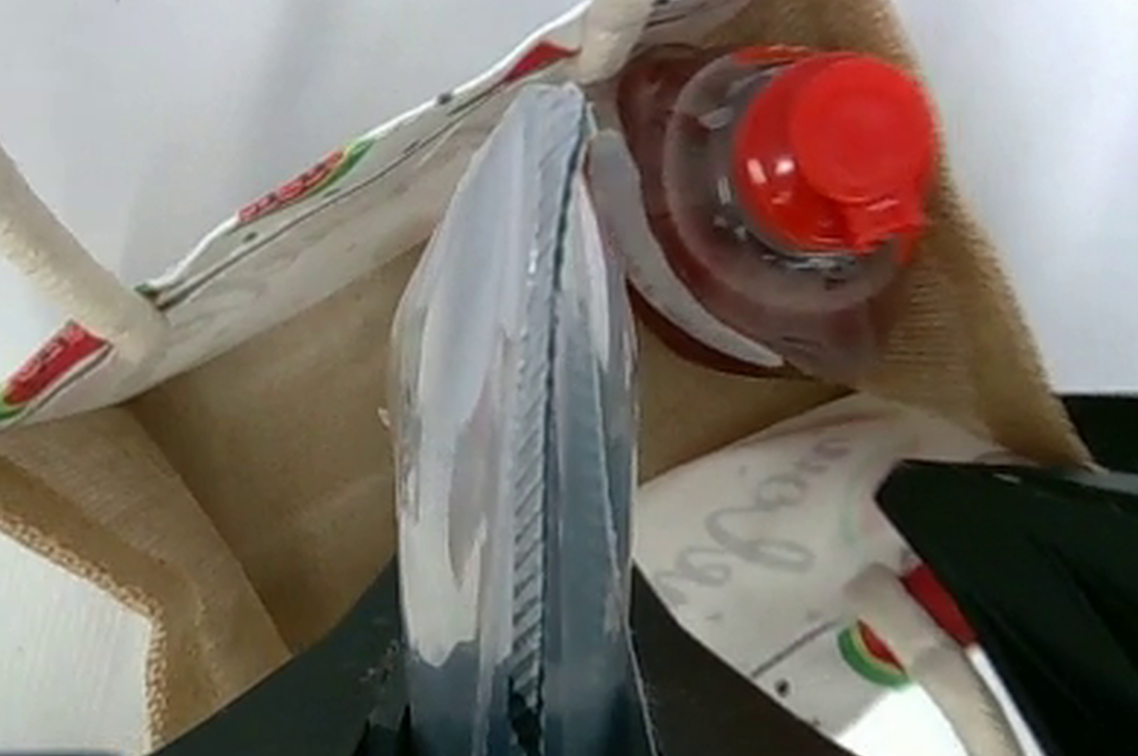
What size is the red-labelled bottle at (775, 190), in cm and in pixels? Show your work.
True span: about 5.9 cm
Opposite edges: (775, 47), (775, 353)
Span in the image = 353 - 47 = 306 px
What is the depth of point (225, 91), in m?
0.361
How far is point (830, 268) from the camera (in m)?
0.194
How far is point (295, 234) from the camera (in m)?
0.245
